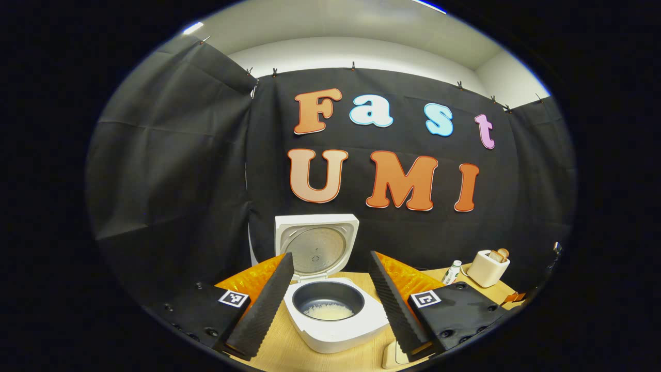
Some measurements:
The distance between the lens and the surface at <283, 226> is 13.6 in.
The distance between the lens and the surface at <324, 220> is 15.4 in.
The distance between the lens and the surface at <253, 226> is 35.8 in.
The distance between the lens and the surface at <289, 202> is 35.8 in.
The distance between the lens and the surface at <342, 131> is 33.0 in.
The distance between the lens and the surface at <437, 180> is 29.4 in.
